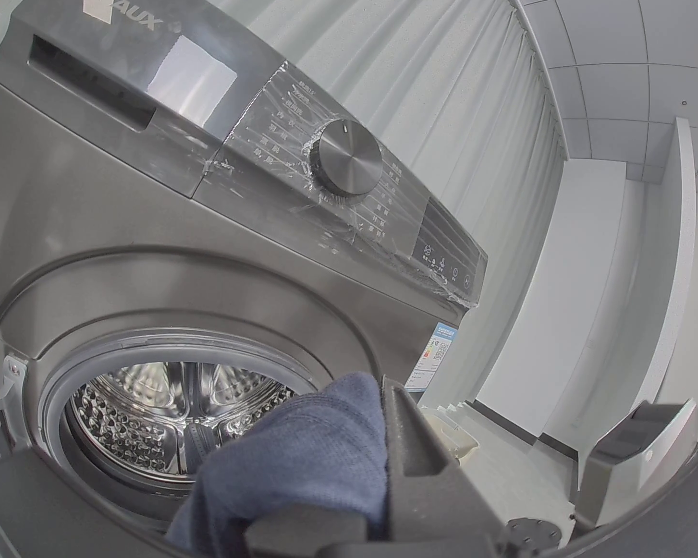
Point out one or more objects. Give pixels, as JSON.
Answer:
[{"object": "blue cloth", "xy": [304, 459]}]

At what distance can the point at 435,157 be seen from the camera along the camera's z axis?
972 millimetres

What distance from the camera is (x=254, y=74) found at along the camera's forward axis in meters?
0.129

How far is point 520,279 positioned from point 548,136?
136.3 centimetres

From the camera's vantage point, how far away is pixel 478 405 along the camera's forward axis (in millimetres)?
2056

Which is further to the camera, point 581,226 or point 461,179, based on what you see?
point 581,226

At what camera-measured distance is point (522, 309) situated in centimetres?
202.5

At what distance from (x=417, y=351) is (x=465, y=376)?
1890 mm

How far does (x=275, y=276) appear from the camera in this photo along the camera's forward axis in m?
0.190

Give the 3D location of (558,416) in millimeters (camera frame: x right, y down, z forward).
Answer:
(1769, 1265, 1592)

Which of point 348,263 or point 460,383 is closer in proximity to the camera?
point 348,263

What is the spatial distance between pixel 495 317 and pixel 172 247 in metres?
2.104

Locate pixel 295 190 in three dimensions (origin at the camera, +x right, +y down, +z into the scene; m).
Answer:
(-0.037, -0.060, 0.164)

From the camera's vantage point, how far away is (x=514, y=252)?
5.427ft

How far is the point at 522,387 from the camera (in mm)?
1825

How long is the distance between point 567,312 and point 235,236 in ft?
8.354

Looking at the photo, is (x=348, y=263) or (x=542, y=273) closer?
(x=348, y=263)

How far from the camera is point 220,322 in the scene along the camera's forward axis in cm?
18.7
